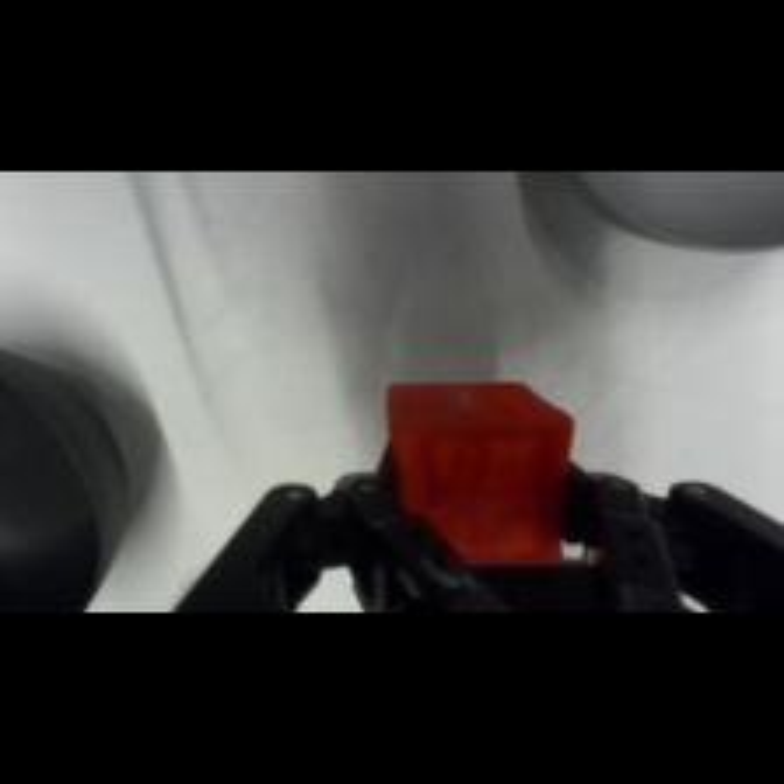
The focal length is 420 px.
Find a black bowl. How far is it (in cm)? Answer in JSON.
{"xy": [61, 474], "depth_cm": 25.6}
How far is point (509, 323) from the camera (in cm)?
22.7
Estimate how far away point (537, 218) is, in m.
0.214
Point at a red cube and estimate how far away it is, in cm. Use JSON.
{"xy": [477, 463], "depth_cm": 12.9}
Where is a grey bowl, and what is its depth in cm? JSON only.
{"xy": [673, 208], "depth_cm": 20.6}
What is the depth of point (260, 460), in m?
0.250
